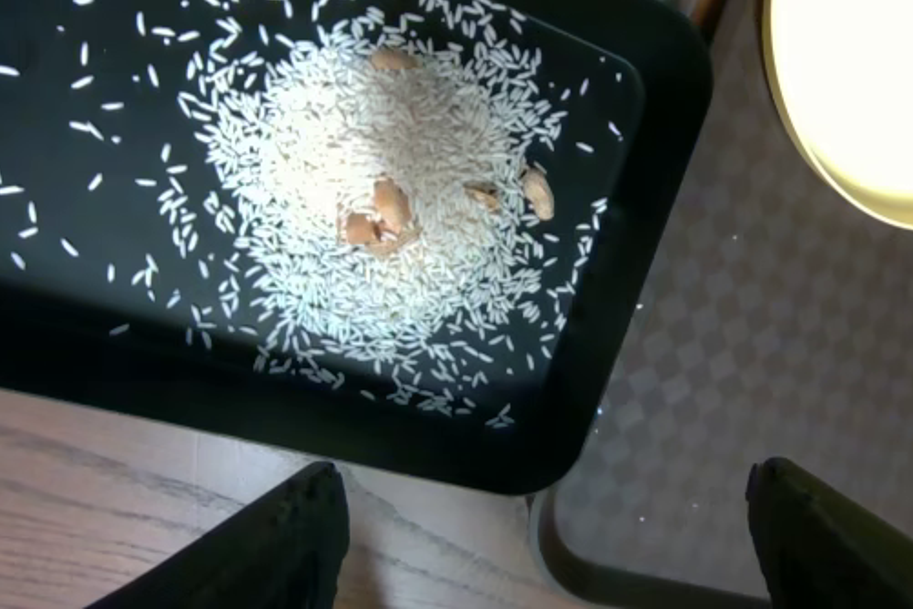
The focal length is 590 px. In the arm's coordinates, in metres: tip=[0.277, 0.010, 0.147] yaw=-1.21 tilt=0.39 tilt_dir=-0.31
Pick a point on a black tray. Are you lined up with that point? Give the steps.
Black tray: at (39, 347)
Spot straight below the gripper: (446, 306)
Offset right in the picture ≈ -0.141 m
Offset up in the picture ≈ -0.008 m
Picture right, in the arm's axes = (cos(yaw), sin(yaw)) = (cos(-1.21), sin(-1.21)) = (0.353, -0.936)
Picture up, in the arm's axes = (-sin(yaw), cos(yaw)) = (0.936, 0.353)
Move = offset right * picture right + offset up * picture up = -0.141 * (0.353, -0.936) + (-0.008) * (0.936, 0.353) = (-0.057, 0.129) m
Goal = tip + move = (0.277, 0.010) + (-0.057, 0.129) = (0.220, 0.139) m
Distance to move = sqrt((-0.057)^2 + 0.129^2) = 0.141 m
Lined up (within 0.02 m)? 0.141 >= 0.02, so no
